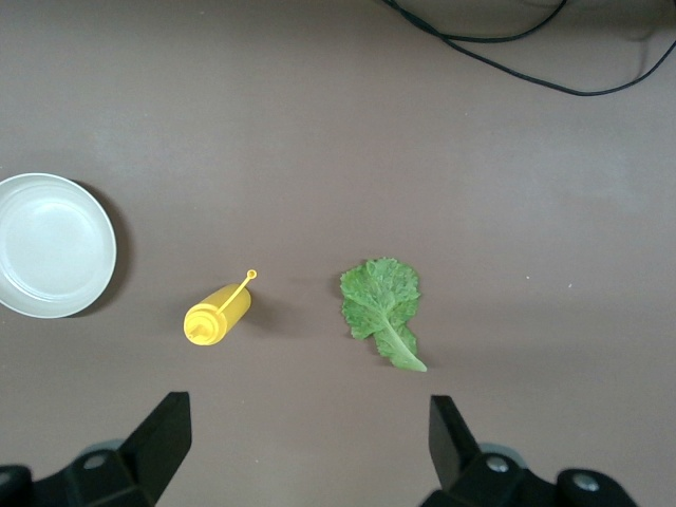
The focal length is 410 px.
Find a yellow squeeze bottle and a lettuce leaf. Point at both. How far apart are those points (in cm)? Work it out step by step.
Yellow squeeze bottle: at (218, 315), depth: about 44.4 cm
Lettuce leaf: at (382, 306), depth: about 56.9 cm
Difference in the image plane: about 19.2 cm
Depth difference = 56.9 - 44.4 = 12.5 cm
Distance = sqrt(difference in the image plane^2 + depth difference^2) = sqrt(19.2^2 + 12.5^2) = 22.9 cm
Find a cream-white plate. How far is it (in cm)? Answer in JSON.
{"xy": [51, 245], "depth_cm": 57.0}
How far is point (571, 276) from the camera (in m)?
0.593
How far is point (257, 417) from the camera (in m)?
0.611
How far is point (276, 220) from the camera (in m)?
0.577
